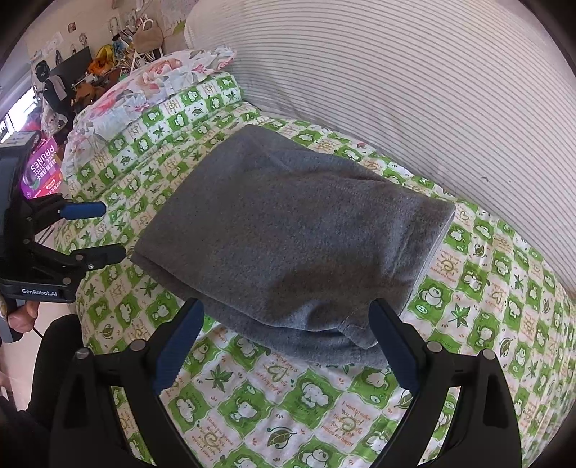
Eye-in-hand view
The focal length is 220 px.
the spot at (198, 93) camera distance (m)	0.38
range to the spot at (261, 224) (m)	0.21
the spot at (198, 133)-the spot at (370, 415) closer to camera	spot at (370, 415)
